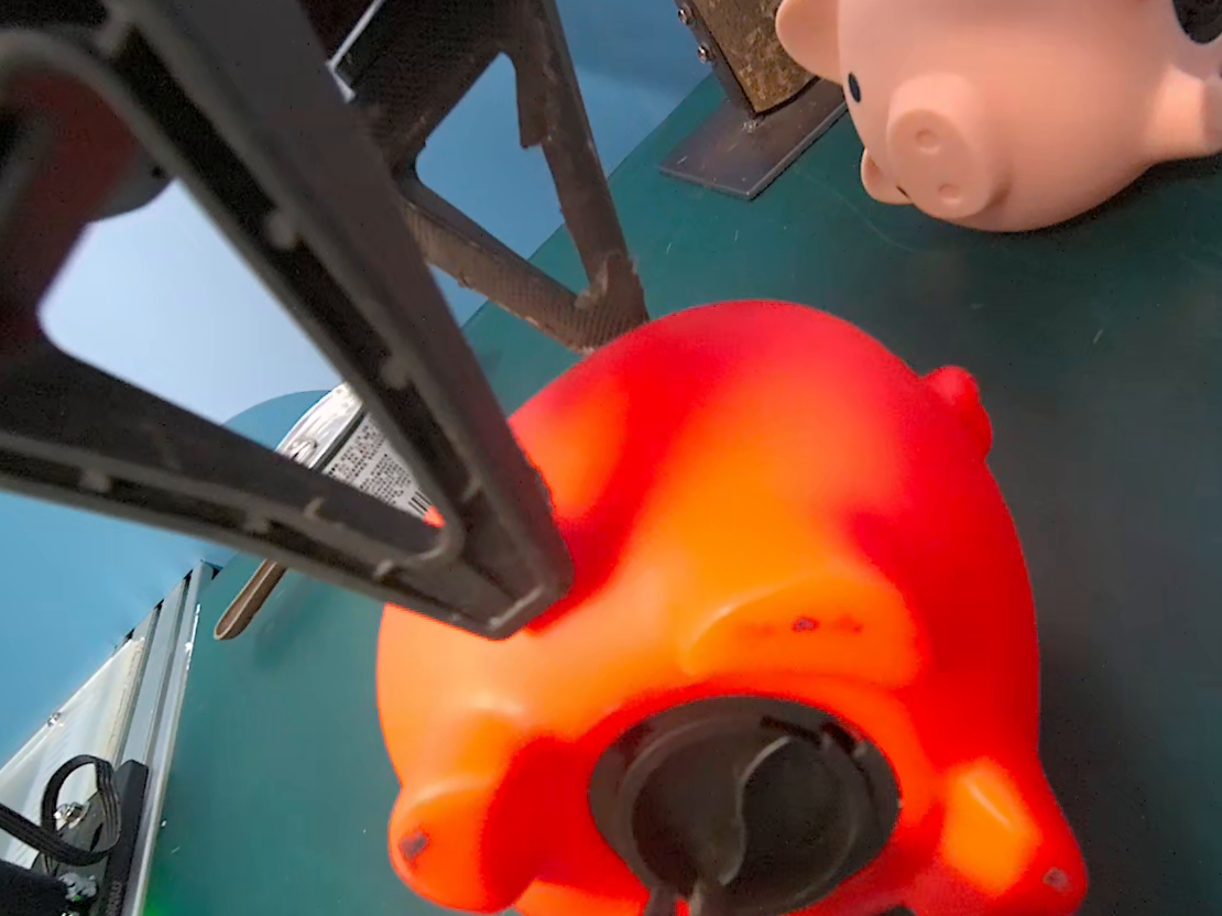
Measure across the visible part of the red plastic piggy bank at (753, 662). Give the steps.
Physical size: about 9.4 cm
Edges: (386, 735), (1032, 608)
Apparent size = sqrt((1032 - 386)^2 + (735 - 608)^2) = 658 px
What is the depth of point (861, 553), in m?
0.08
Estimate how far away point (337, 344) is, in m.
0.08
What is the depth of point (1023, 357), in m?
0.21
